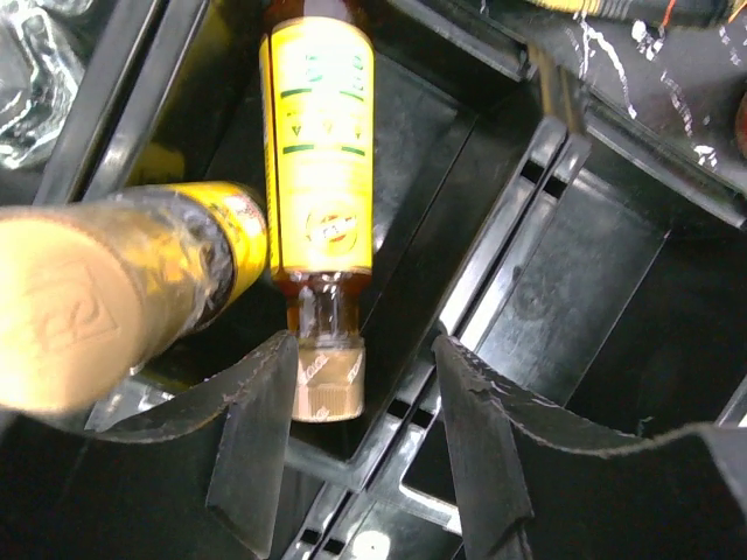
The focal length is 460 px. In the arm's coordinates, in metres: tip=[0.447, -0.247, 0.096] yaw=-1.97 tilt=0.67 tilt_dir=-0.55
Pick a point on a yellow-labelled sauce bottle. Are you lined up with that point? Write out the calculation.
Yellow-labelled sauce bottle: pixel (315, 51)
Spot straight below the gripper: (365, 331)
Gap right in the picture ≈ -0.017 m
Gap up in the picture ≈ 0.096 m
Picture right, in the arm's axes = (cos(yaw), sin(yaw)) = (cos(-1.97), sin(-1.97)) = (-0.389, -0.921)
Picture up, in the arm's axes = (-sin(yaw), cos(yaw)) = (0.921, -0.389)
Move = gap right × picture right + gap up × picture up = -0.017 × (-0.389, -0.921) + 0.096 × (0.921, -0.389) = (0.095, -0.022) m
Target = tip + move = (0.447, -0.247) + (0.095, -0.022) = (0.542, -0.269) m
Length of the move = √(0.095² + (-0.022)²) = 0.098 m
Lined up (within 0.02 m)? 0.098 ≥ 0.02, so no
